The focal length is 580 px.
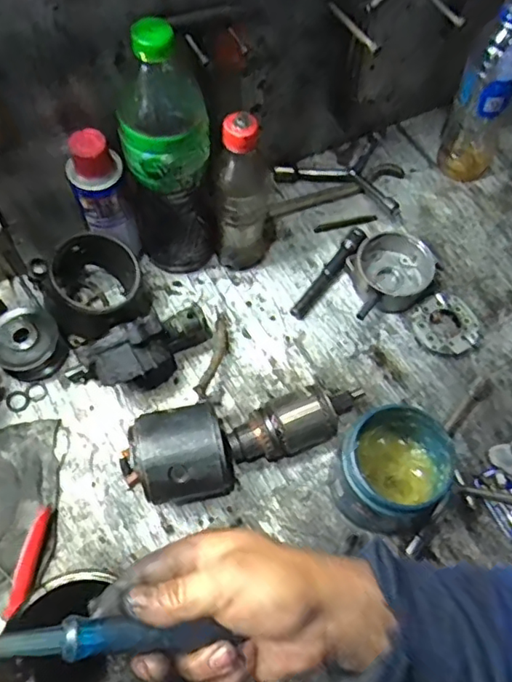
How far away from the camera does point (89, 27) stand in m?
0.445

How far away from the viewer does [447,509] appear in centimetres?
53.4

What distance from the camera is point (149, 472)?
1.559 ft

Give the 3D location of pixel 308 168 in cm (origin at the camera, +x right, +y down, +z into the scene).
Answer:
(6.6, -21.9, 73.4)

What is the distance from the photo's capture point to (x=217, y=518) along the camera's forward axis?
533mm

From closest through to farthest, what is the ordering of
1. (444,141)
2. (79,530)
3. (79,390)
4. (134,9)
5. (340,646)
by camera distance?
(340,646) → (134,9) → (79,530) → (79,390) → (444,141)

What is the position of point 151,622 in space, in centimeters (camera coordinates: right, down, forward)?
(-5.7, 15.3, 31.2)

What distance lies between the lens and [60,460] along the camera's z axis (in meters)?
0.551

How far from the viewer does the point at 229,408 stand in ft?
1.912

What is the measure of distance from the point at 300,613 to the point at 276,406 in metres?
0.231

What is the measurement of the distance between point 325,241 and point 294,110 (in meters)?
0.149

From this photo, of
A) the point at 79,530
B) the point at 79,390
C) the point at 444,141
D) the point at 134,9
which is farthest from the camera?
the point at 444,141

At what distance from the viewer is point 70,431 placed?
1.854ft

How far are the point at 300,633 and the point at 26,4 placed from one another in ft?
1.491

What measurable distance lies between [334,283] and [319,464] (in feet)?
0.682

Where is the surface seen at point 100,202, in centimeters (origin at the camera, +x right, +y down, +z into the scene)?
(-14.5, -12.9, 54.1)

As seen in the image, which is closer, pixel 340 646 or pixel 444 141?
pixel 340 646

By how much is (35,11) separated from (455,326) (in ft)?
1.578

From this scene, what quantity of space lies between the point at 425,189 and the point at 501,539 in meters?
0.412

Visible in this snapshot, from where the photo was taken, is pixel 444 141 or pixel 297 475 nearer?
pixel 297 475

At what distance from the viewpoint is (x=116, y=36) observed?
460mm

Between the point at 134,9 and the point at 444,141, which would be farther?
the point at 444,141

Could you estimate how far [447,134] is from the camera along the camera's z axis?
2.319 ft
